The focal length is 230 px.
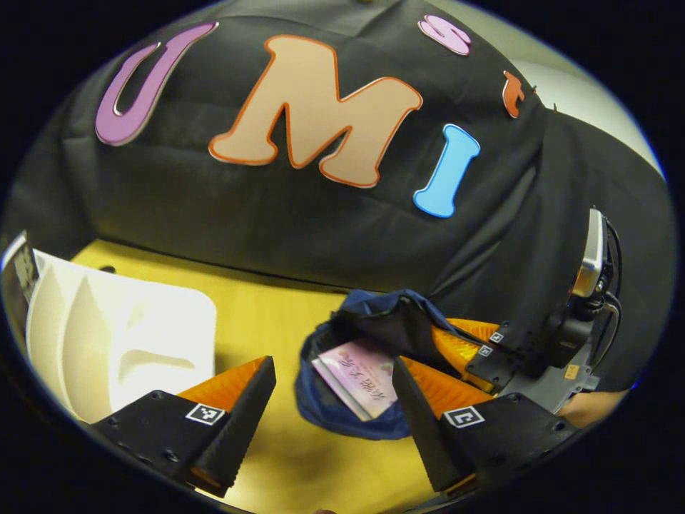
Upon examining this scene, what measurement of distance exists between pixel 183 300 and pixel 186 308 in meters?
0.010

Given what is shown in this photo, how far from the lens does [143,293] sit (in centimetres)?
16.8

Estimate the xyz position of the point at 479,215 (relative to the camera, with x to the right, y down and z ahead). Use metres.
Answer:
(0.451, -0.158, 0.648)

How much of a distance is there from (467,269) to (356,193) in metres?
0.536

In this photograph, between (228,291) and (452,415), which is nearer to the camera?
(452,415)

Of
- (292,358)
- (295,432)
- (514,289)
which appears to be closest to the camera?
(295,432)

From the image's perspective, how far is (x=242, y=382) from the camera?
98 mm

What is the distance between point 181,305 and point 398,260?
0.577 m

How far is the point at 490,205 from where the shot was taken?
2.097 feet

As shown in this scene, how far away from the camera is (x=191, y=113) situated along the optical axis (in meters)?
0.241

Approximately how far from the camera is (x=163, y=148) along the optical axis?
0.263 m

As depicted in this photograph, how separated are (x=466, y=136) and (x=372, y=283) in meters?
0.565

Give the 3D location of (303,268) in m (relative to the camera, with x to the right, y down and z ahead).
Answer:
(-0.096, 0.031, 0.558)

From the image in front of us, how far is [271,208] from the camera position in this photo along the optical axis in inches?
16.70

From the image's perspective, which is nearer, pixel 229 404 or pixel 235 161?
pixel 229 404

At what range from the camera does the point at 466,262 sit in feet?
2.390

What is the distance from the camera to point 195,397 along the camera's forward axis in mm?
71

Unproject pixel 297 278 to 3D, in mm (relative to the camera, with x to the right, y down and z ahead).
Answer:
(-119, 65, 587)

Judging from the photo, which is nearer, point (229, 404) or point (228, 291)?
point (229, 404)

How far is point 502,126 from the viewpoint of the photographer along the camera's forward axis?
480mm

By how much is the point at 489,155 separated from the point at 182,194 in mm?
813

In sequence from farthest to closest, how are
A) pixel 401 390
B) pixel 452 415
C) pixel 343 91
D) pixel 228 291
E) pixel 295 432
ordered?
1. pixel 228 291
2. pixel 343 91
3. pixel 295 432
4. pixel 401 390
5. pixel 452 415

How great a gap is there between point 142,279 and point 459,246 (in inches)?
36.35
